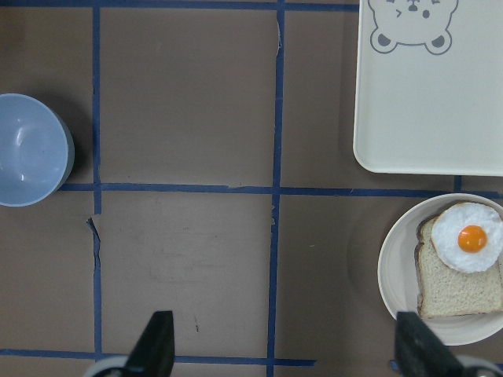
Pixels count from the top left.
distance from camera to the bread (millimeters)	472
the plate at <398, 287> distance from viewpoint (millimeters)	486
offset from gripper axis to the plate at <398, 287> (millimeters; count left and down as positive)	(-179, 108)
